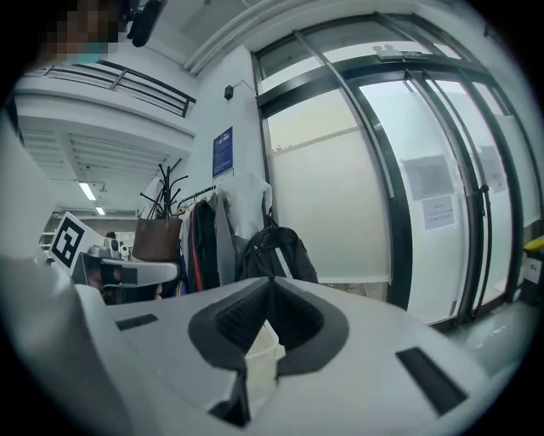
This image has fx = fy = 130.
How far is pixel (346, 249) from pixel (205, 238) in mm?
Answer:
980
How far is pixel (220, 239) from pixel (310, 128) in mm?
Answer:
1220
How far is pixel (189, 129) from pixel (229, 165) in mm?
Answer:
1175
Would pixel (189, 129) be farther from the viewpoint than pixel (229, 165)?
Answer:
yes
